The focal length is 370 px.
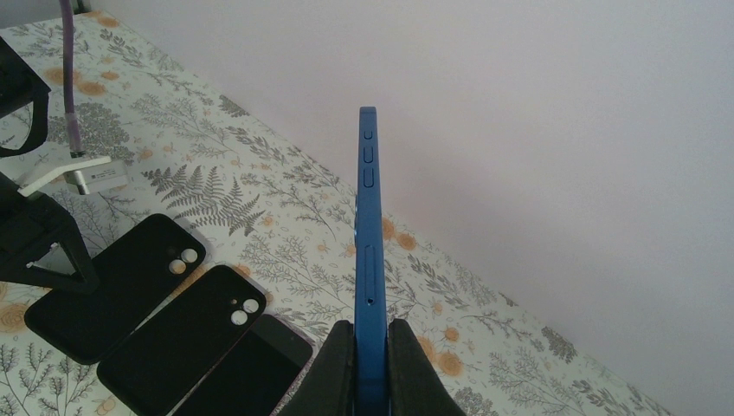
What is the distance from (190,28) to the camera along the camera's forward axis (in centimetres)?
55.9

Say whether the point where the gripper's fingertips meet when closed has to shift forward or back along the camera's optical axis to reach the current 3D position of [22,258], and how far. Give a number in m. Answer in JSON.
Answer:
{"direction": "forward", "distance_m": 0.197}

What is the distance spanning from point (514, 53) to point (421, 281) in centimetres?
30.1

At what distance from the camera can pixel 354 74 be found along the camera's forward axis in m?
0.46

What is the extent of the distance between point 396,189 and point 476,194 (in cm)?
11.6

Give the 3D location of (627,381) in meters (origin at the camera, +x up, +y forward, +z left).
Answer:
(-0.244, 0.527, -0.371)

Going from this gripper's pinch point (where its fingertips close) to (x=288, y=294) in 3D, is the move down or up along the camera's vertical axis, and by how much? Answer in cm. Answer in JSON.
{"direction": "down", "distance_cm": 6.3}

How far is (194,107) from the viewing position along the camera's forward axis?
1.849ft

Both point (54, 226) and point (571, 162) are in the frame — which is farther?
point (571, 162)

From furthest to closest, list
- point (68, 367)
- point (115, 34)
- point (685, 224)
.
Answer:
point (115, 34), point (685, 224), point (68, 367)

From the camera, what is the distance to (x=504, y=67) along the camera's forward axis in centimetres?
37.1

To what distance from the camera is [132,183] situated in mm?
453

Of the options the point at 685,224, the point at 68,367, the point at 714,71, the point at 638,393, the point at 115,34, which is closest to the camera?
the point at 714,71

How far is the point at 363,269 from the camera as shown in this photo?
0.10 m

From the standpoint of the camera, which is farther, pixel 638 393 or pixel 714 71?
pixel 638 393

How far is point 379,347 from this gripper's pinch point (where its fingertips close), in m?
0.01

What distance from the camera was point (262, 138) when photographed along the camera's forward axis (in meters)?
0.57

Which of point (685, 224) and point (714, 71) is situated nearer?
point (714, 71)

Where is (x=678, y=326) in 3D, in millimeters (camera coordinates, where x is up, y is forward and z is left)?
(-137, 440, -370)

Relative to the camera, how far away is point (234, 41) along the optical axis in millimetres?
530

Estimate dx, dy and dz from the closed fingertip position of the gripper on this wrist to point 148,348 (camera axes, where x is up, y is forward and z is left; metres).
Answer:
(-0.095, 0.252, 0.210)

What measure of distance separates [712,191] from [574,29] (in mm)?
201

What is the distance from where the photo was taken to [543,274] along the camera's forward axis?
494 mm

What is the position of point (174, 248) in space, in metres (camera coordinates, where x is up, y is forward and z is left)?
(-0.042, 0.417, 0.219)

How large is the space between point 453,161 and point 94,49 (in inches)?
22.38

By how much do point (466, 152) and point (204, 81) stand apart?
440 mm

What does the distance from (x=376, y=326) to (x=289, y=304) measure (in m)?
0.36
